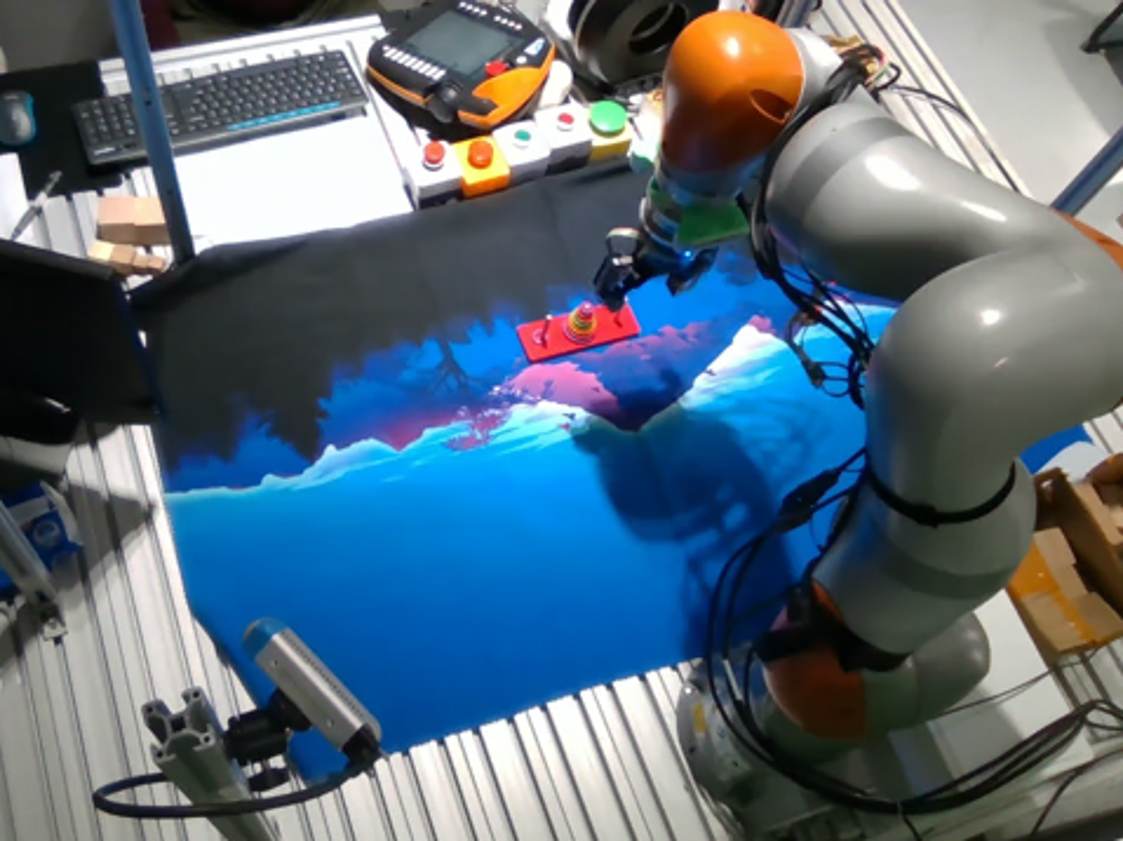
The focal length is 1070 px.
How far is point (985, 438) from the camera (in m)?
0.72
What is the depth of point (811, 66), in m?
0.99
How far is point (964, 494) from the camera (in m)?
0.77
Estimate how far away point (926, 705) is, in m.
0.95
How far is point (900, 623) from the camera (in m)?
0.88
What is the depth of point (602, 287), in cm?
127.1
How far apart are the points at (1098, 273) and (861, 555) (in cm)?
29.4
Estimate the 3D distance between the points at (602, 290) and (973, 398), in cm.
61.1
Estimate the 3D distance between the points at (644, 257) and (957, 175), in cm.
44.4
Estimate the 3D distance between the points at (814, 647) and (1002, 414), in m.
0.31
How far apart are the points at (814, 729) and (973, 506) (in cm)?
29.2
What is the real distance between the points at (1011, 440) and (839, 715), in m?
0.33
